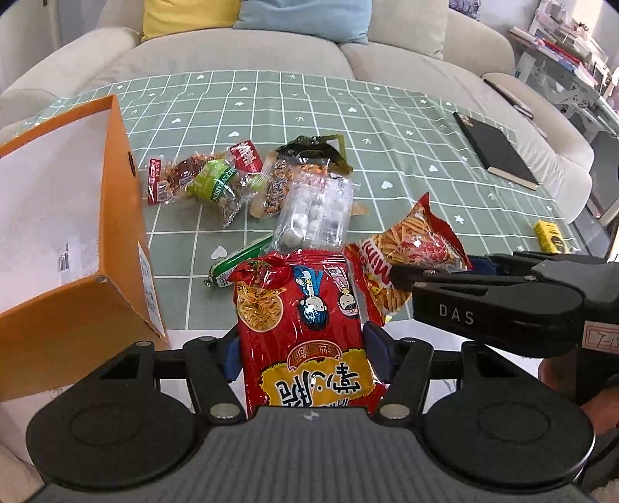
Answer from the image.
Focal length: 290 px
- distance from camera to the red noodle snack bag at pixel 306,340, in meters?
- The range from the camera to the red noodle snack bag at pixel 306,340 is 0.129 meters.
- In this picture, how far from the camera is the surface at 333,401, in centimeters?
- From where the picture was taken, the surface at 333,401 is about 11.8 centimeters away.
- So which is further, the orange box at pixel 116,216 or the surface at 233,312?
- Comparing the orange box at pixel 116,216 with the surface at 233,312, the object at greater depth is the surface at 233,312.
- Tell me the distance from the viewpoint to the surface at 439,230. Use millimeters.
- From where the picture was taken, the surface at 439,230 is about 208 millimeters away.
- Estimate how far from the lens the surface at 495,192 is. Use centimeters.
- Along the camera's viewing axis, the surface at 495,192 is 39.0 centimeters out.
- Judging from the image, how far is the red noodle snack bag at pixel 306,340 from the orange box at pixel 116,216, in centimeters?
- Between the red noodle snack bag at pixel 306,340 and the orange box at pixel 116,216, the distance is 13.5 centimeters.
